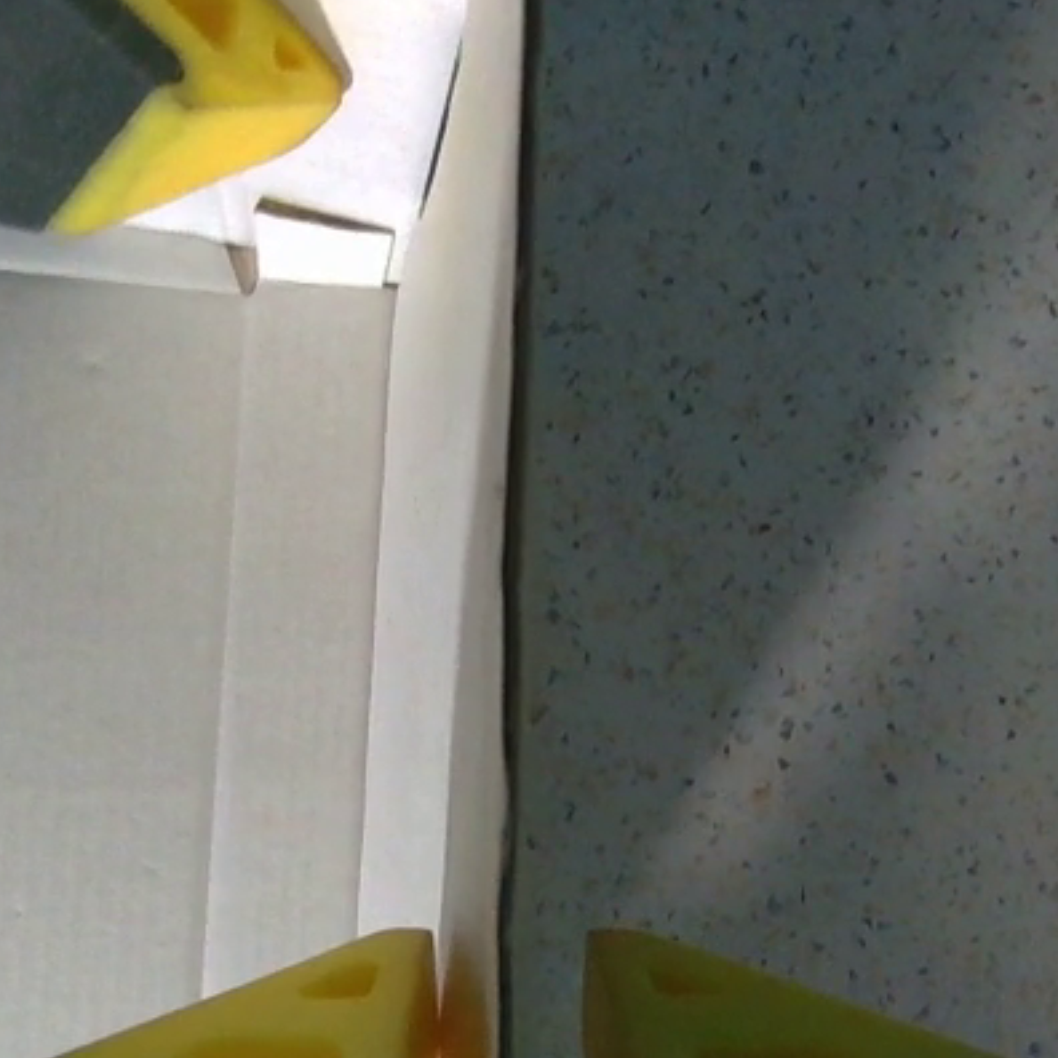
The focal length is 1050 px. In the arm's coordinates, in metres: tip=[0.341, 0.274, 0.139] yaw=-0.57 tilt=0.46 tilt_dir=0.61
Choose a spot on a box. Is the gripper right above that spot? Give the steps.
Box: pixel (73, 610)
Going straight down, the gripper lands at: (398, 752)
Error right in the image ≈ -0.063 m
Error up in the image ≈ 0.027 m
Image right, in the arm's axes = (cos(yaw), sin(yaw)) = (cos(-0.57), sin(-0.57)) = (0.842, -0.540)
Image up, in the arm's axes = (-sin(yaw), cos(yaw)) = (0.540, 0.842)
Move = error right × image right + error up × image up = -0.063 × (0.842, -0.540) + 0.027 × (0.540, 0.842) = (-0.038, 0.057) m
Target = tip + move = (0.341, 0.274) + (-0.038, 0.057) = (0.303, 0.331) m
Length of the move = √((-0.038)² + 0.057²) = 0.069 m
Lined up (within 0.02 m)? 0.069 ≥ 0.02, so no
